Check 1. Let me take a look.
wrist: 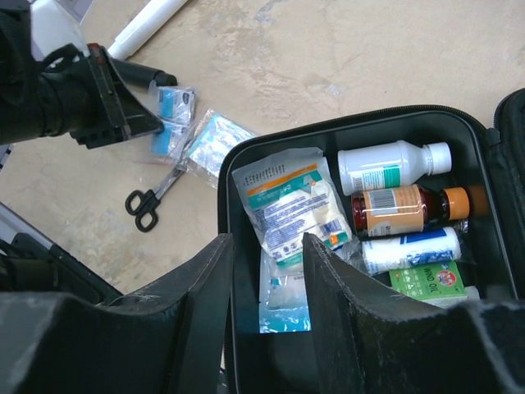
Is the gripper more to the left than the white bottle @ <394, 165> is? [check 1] yes
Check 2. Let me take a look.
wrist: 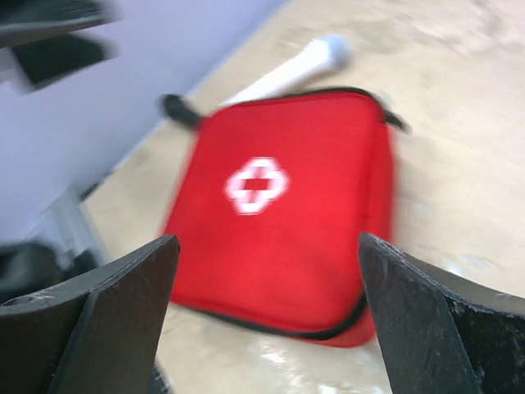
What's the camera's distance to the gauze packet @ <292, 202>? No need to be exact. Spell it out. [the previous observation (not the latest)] thirteen inches
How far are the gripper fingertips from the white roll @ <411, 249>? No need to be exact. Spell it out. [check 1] seven inches
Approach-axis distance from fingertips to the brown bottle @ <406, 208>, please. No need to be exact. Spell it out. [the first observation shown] four inches
